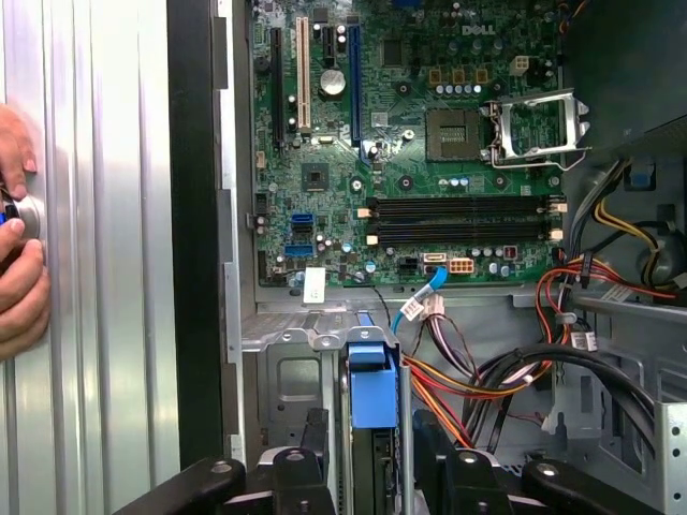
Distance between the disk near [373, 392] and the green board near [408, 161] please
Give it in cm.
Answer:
approx 20.0 cm
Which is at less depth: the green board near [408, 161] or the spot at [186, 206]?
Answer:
The spot at [186, 206] is nearer.
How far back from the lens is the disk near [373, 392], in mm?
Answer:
Approximately 197 mm.
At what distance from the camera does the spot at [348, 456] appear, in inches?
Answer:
Roughly 7.9 in from the viewpoint.
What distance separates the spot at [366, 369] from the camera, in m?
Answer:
Roughly 0.198 m.
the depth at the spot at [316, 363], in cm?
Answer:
Its depth is about 35.1 cm.
